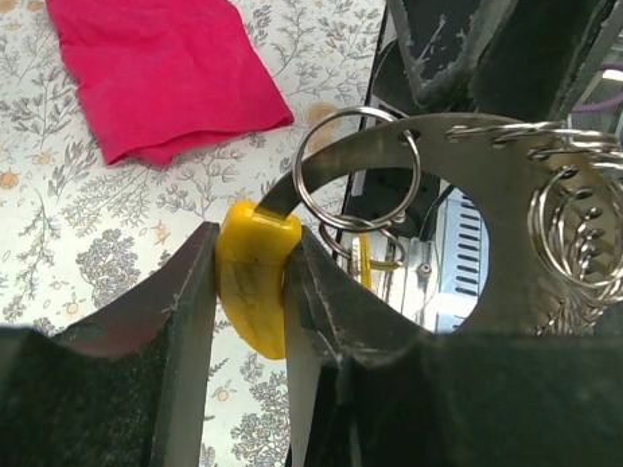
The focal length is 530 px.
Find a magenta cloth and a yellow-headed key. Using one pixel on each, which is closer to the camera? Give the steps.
Magenta cloth: pixel (158, 53), depth ≈ 57.0 cm
Yellow-headed key: pixel (256, 241), depth ≈ 11.5 cm
Compare the depths: 11.5 < 57.0
Closer: yellow-headed key
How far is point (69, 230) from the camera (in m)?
0.472
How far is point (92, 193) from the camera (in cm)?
49.6
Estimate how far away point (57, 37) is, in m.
0.626
